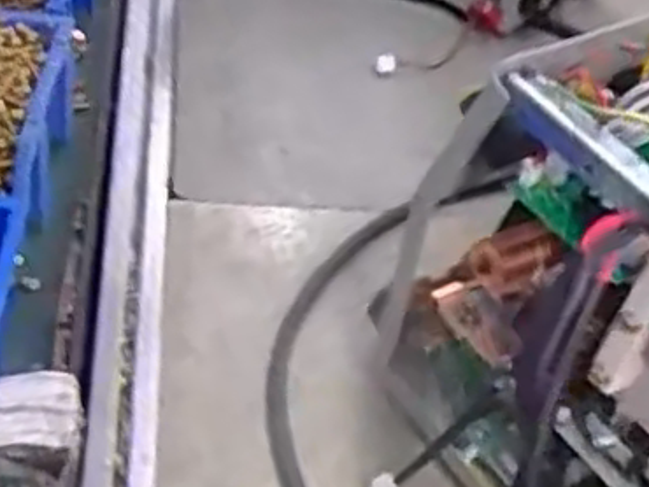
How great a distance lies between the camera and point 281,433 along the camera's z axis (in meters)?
0.62

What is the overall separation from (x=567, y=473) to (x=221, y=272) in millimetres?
260

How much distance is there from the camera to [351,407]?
0.65 metres

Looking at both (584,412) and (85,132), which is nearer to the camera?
(584,412)

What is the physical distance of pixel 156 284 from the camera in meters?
0.70

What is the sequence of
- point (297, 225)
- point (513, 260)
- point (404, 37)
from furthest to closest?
point (404, 37), point (297, 225), point (513, 260)

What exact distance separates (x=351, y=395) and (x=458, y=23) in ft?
1.37

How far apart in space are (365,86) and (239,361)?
309mm

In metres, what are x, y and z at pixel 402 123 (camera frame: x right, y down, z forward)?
(0.058, -0.091, 0.830)

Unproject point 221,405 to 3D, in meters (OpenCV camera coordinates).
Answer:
(-0.060, 0.095, 0.630)

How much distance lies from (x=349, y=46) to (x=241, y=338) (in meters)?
0.34

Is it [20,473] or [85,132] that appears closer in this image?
[20,473]

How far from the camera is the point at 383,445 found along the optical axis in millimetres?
627

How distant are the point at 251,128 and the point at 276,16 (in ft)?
0.56

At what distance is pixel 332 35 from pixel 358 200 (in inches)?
8.66

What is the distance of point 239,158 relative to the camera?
0.80 meters

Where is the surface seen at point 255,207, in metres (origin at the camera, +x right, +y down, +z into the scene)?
(-0.049, -0.025, 0.756)

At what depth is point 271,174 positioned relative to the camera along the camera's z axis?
2.608ft

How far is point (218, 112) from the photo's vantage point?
83.6 cm

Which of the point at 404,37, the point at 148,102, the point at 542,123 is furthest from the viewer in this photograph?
the point at 404,37

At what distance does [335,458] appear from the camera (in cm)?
61.7

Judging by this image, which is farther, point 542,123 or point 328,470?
point 328,470

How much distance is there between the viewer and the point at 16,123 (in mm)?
648
